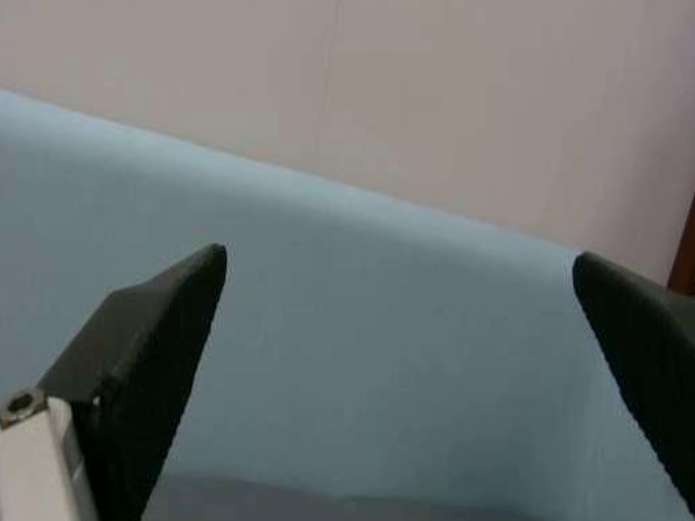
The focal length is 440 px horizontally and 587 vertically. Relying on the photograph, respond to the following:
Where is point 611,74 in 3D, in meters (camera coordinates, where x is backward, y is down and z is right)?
(-0.798, -0.257, 0.487)

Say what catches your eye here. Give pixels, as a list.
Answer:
- light blue backrest (380, 346)

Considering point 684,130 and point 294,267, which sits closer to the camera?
point 294,267

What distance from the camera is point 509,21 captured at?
29.91 inches

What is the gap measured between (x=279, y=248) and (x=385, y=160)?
0.47 m

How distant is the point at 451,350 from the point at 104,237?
0.29 metres

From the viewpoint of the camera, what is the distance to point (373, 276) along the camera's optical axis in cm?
36.5

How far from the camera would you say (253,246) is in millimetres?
354

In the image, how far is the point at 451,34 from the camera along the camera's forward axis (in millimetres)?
753

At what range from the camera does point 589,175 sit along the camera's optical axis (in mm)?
831

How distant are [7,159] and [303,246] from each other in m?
0.22

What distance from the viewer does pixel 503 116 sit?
791mm

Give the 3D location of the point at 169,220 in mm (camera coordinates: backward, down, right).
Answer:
(-342, -23, -135)

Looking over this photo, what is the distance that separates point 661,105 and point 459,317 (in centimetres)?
71.6

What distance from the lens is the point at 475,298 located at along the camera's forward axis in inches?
14.94

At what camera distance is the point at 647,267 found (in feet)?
2.87

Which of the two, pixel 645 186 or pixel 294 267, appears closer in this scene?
pixel 294 267
